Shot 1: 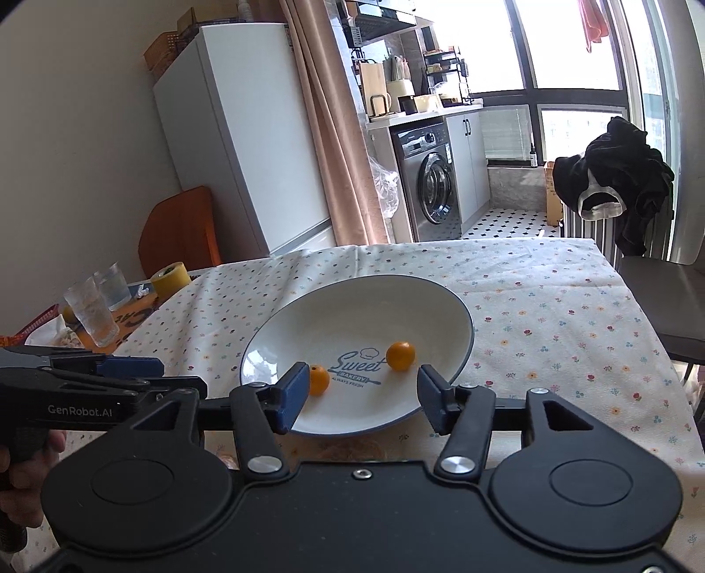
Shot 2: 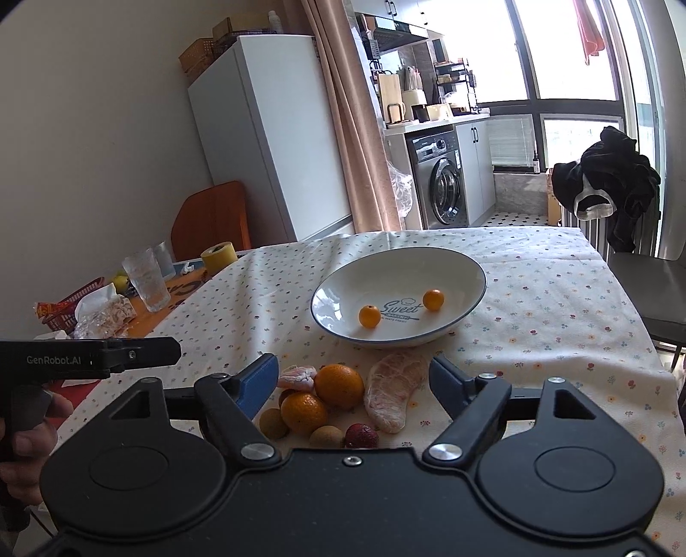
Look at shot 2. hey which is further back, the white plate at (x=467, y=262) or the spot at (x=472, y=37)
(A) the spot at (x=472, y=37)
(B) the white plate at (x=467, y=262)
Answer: A
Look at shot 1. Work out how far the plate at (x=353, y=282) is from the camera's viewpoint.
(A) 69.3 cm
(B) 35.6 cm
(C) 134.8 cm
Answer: B
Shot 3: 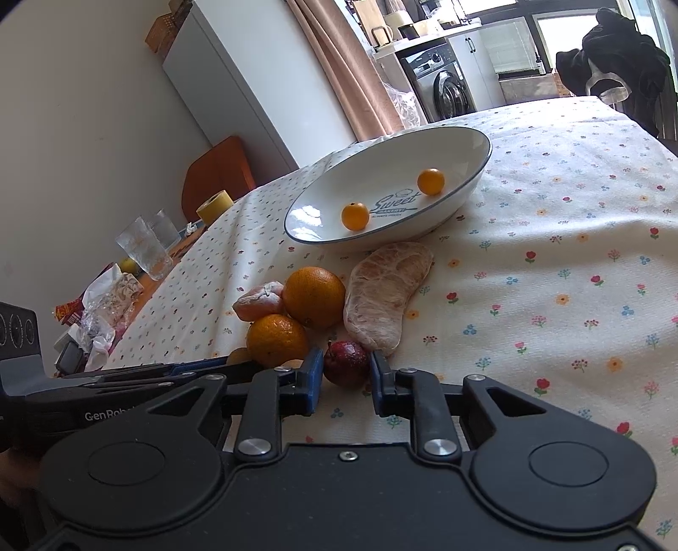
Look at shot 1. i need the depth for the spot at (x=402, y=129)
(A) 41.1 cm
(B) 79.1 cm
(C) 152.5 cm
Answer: C
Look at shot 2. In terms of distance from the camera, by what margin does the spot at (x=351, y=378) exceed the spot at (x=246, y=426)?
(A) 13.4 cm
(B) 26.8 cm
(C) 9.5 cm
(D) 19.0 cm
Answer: D
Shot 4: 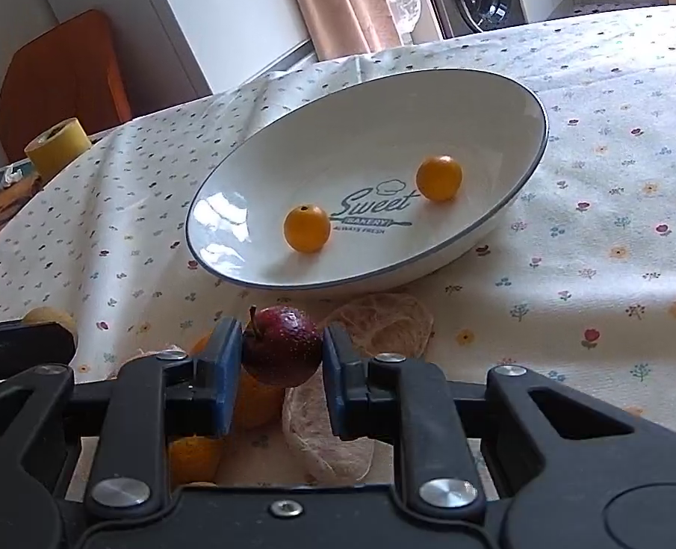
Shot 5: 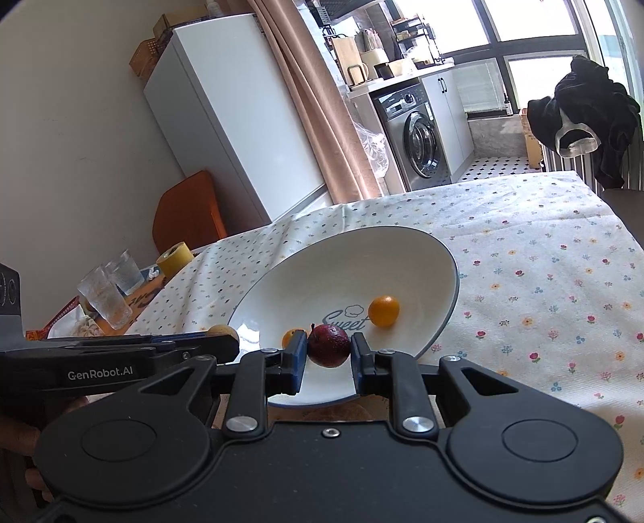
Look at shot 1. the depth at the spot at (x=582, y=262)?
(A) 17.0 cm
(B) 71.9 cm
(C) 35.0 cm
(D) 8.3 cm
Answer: C
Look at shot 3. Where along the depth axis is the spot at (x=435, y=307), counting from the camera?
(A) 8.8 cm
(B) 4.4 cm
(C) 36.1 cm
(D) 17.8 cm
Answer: D
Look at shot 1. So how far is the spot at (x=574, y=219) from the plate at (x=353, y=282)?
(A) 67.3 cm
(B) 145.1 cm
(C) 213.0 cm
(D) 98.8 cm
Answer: D
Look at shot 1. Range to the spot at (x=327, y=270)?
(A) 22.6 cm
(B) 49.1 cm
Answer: B
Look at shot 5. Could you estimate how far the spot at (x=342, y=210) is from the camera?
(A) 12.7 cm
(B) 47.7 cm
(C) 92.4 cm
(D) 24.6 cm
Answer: B
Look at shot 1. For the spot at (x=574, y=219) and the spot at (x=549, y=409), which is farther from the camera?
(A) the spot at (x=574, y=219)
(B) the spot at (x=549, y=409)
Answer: A
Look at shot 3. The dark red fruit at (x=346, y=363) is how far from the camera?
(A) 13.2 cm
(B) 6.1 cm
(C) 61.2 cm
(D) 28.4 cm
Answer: A
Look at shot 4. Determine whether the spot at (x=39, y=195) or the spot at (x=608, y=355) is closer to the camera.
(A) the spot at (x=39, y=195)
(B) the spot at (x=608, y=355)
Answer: B
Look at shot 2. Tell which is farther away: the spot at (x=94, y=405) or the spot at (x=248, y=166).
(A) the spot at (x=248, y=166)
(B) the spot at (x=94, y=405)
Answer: A
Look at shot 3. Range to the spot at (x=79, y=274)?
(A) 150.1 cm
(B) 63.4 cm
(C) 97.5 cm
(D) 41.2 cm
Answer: C
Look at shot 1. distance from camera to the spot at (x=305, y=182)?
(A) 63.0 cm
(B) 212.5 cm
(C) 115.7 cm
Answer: C
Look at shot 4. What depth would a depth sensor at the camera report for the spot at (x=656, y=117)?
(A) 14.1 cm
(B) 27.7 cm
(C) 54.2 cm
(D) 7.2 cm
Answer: B
